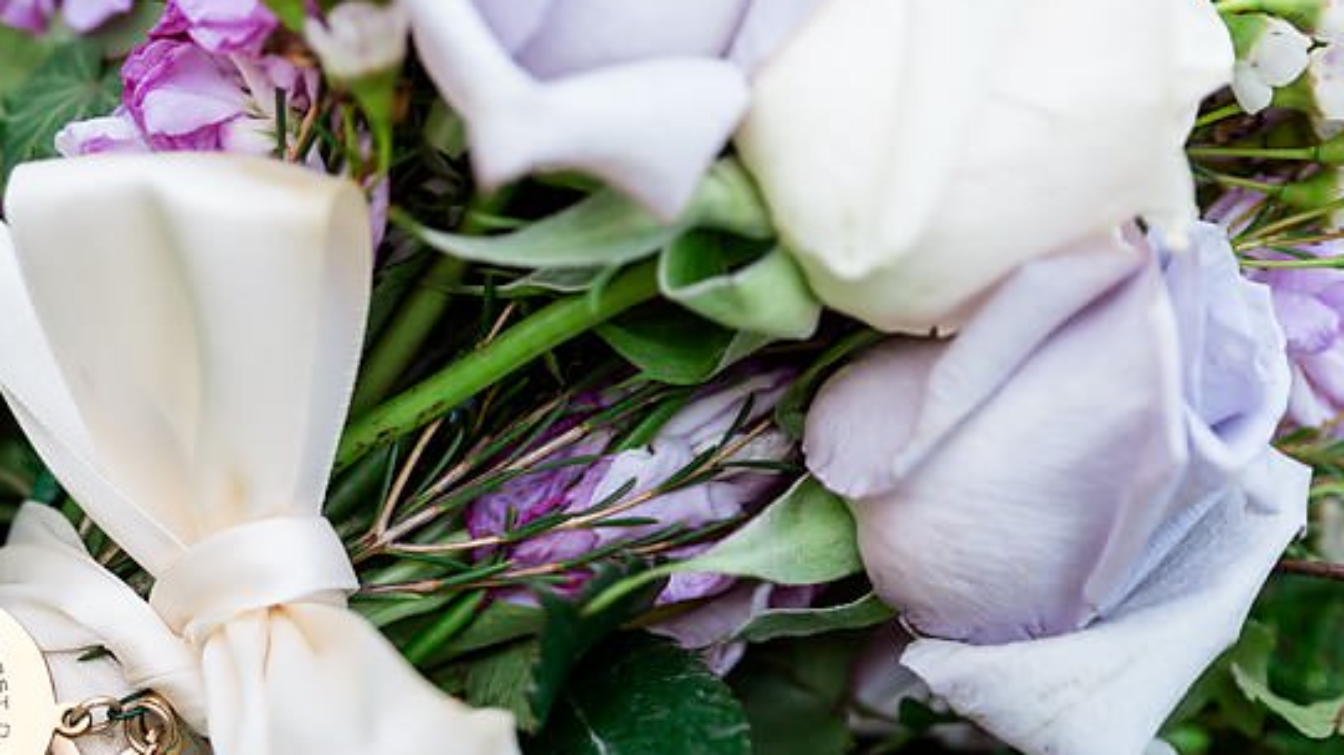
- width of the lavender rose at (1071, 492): 5.3 centimeters
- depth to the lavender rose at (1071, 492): 29.9 centimeters
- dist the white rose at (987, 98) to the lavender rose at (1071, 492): 4.2 centimeters
